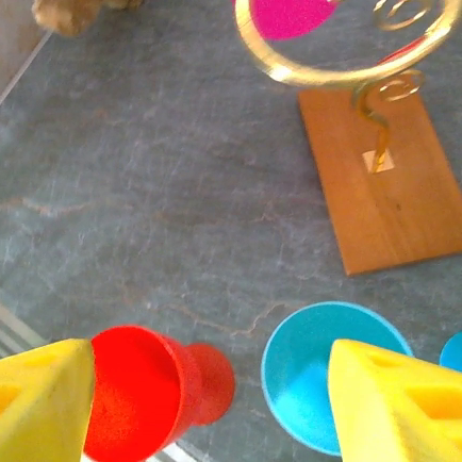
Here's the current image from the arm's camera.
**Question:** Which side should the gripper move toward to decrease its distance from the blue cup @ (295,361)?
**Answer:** Right.

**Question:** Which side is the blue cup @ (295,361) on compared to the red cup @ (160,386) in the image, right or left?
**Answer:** Right.

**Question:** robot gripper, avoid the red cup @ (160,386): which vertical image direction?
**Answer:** Up.

